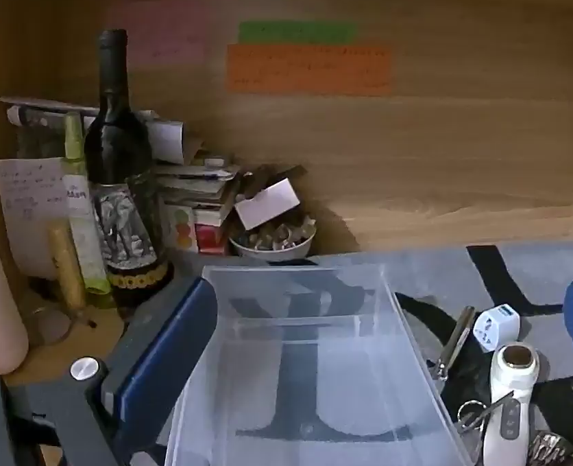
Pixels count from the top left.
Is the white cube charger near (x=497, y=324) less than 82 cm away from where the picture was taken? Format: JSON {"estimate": true}
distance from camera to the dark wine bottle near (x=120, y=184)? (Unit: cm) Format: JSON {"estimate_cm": 37}
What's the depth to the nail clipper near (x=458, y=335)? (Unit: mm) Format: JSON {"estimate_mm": 372}
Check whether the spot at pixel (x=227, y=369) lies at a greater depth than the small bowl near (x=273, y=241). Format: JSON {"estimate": false}
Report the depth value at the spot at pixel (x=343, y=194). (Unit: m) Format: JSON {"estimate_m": 0.57}
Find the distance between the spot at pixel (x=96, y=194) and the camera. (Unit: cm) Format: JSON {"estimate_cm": 37}
